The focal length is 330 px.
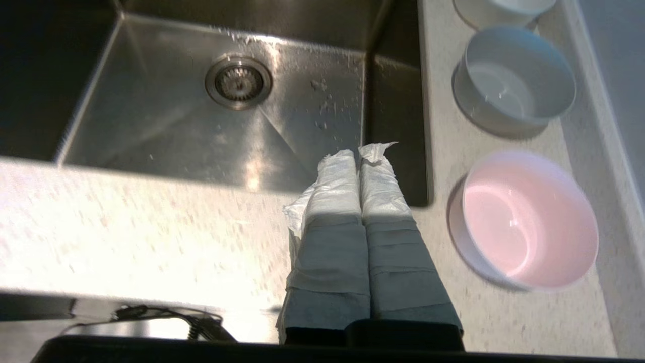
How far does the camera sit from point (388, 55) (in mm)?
519

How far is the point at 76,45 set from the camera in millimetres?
505

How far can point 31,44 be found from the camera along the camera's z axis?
0.427m

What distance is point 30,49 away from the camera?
42.6 cm

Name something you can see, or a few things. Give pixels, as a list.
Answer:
- white bowl (503, 8)
- pink bowl (529, 220)
- light grey bowl (514, 80)
